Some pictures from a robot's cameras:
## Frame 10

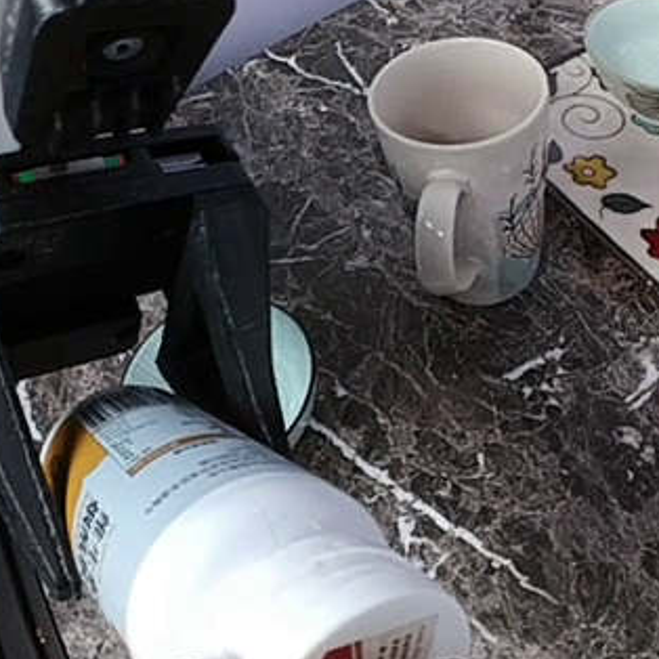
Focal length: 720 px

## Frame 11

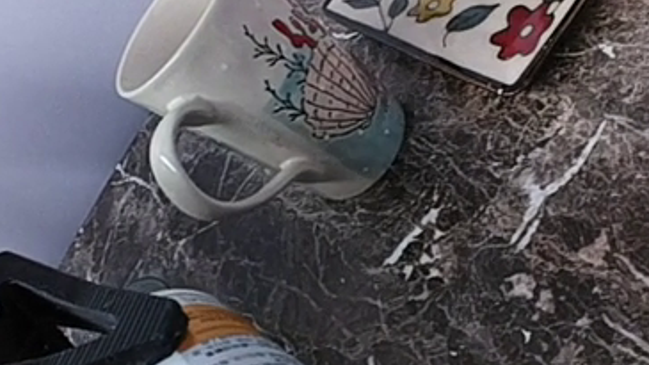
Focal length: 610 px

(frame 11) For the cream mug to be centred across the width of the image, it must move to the right.
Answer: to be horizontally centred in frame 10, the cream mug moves left.
